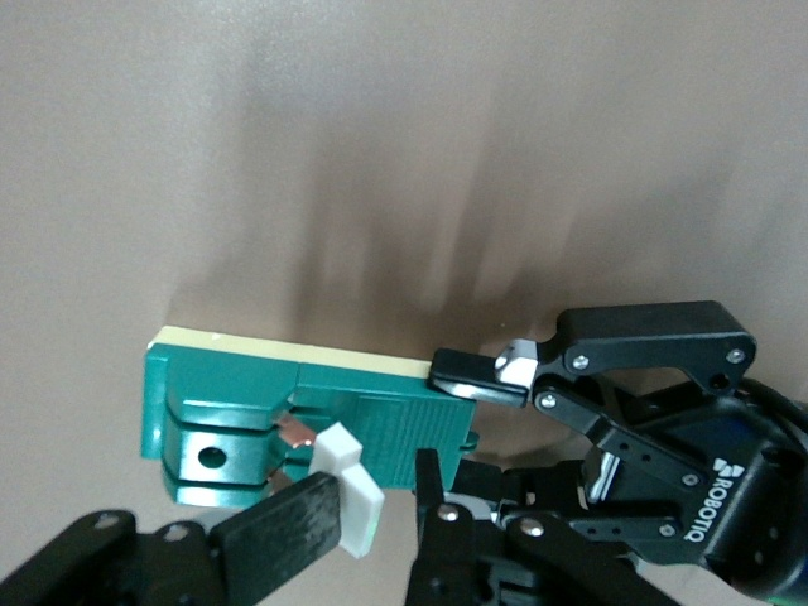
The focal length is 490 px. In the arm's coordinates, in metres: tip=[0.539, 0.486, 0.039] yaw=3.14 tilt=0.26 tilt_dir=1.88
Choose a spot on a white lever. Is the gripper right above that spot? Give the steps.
White lever: pixel (349, 486)
Where the gripper would land: (374, 482)
Offset right in the picture ≈ -0.008 m
Offset up in the picture ≈ 0.013 m
Picture right, in the arm's axes = (cos(yaw), sin(yaw)) = (cos(3.14), sin(3.14)) = (-1.000, 0.002)
Picture up, in the arm's axes = (-sin(yaw), cos(yaw)) = (-0.002, -1.000)
Move = offset right × picture right + offset up × picture up = -0.008 × (-1.000, 0.002) + 0.013 × (-0.002, -1.000) = (0.008, -0.013) m
New position = tip + move = (0.539, 0.486) + (0.008, -0.013) = (0.547, 0.473) m
Length of the move = √(0.008² + (-0.013)²) = 0.015 m
Lined up (within 0.02 m)? 0.015 < 0.02, so yes
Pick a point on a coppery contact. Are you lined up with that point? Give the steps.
Coppery contact: pixel (299, 434)
Where the gripper would land: (374, 482)
Offset right in the picture ≈ -0.024 m
Offset up in the picture ≈ 0.016 m
Picture right, in the arm's axes = (cos(yaw), sin(yaw)) = (cos(3.14), sin(3.14)) = (-1.000, 0.002)
Picture up, in the arm's axes = (-sin(yaw), cos(yaw)) = (-0.002, -1.000)
Move = offset right × picture right + offset up × picture up = -0.024 × (-1.000, 0.002) + 0.016 × (-0.002, -1.000) = (0.024, -0.016) m
New position = tip + move = (0.539, 0.486) + (0.024, -0.016) = (0.563, 0.470) m
Length of the move = √(0.024² + (-0.016)²) = 0.029 m
Lined up (within 0.02 m)? 0.029 ≥ 0.02, so no
